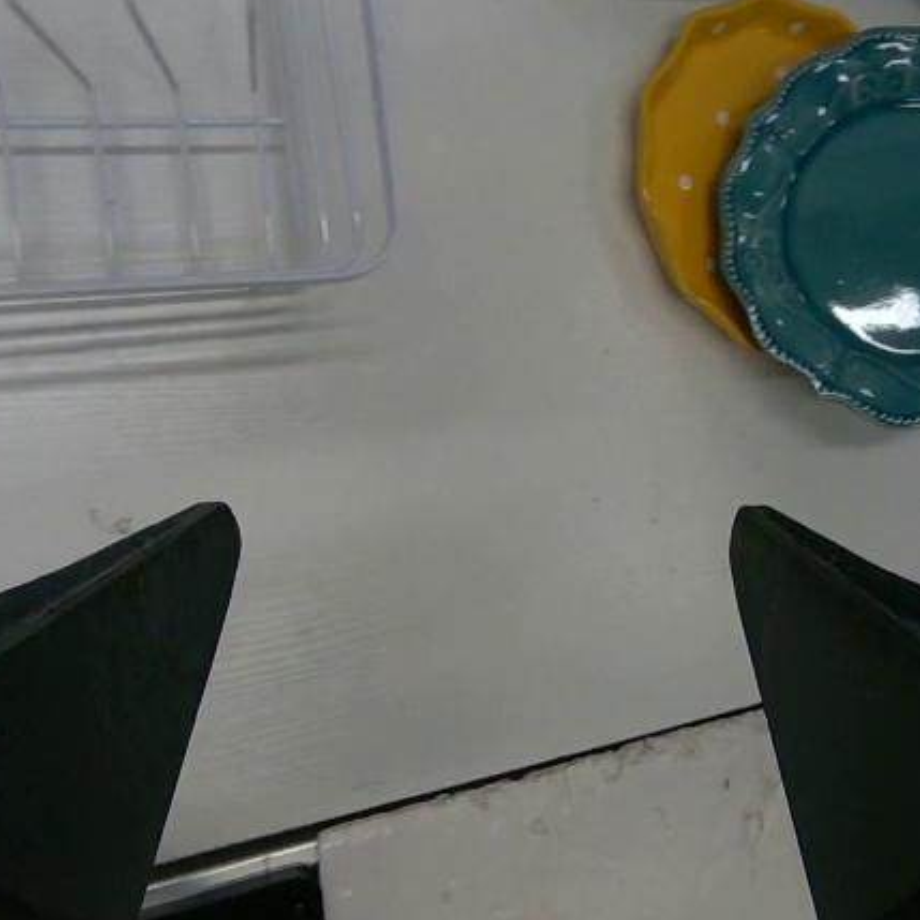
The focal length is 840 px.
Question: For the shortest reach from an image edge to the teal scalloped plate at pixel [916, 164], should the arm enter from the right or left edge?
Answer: right

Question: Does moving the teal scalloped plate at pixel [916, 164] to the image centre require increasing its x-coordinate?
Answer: no

